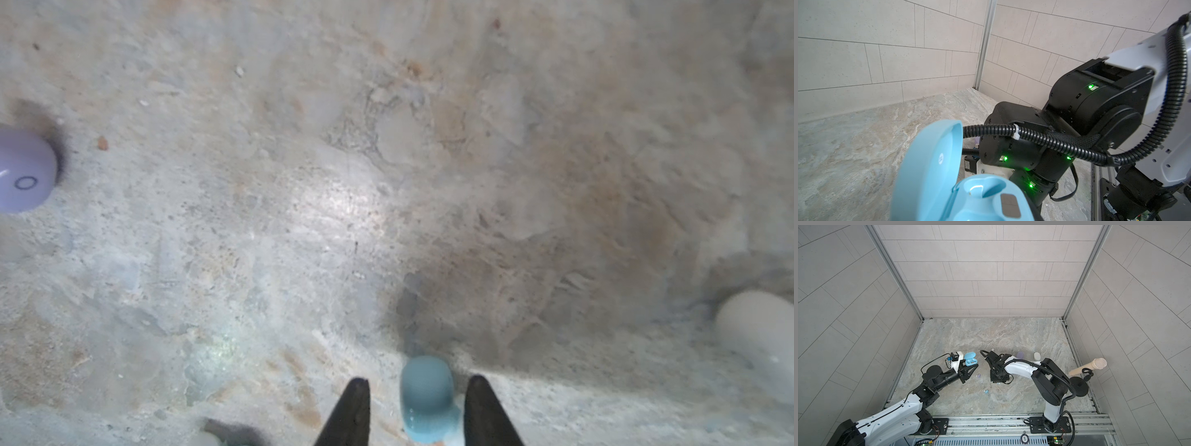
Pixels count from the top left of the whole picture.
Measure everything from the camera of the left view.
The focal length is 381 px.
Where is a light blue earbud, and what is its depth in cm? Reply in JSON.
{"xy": [425, 396], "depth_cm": 9.7}
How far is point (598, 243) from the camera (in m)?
0.085
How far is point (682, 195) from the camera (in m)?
0.078
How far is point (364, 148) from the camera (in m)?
0.087
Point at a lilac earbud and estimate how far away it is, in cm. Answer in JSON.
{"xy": [13, 168], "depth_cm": 9.3}
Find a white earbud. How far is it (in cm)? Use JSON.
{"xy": [776, 346], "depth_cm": 7.1}
